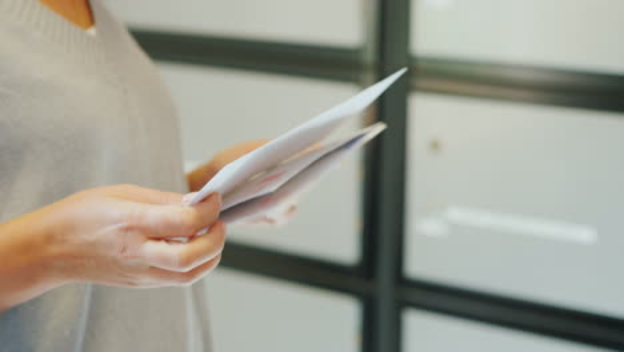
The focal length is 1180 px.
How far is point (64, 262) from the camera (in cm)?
89.3
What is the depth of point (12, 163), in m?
0.956
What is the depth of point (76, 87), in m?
0.992
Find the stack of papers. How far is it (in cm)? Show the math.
Location: (290, 162)
Edges: (191, 204), (404, 71)
Size in pixels = sqrt((404 - 191)**2 + (204 - 71)**2) = 251 px
Actual size ~ 20.0 cm
Depth = focal length * actual size / size in pixels = 1180 * 20.0 / 251 = 94.0 cm
